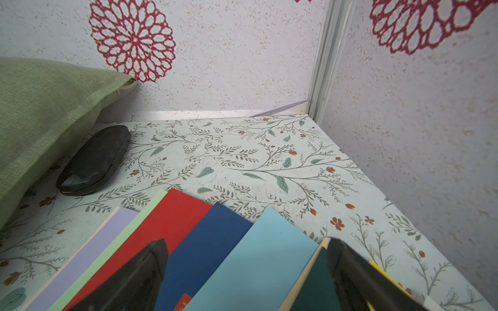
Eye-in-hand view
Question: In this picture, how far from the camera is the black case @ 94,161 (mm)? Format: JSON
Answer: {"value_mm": 258}

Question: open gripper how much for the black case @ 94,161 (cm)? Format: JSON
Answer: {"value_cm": 6.9}

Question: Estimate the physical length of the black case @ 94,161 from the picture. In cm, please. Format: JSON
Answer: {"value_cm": 15.0}

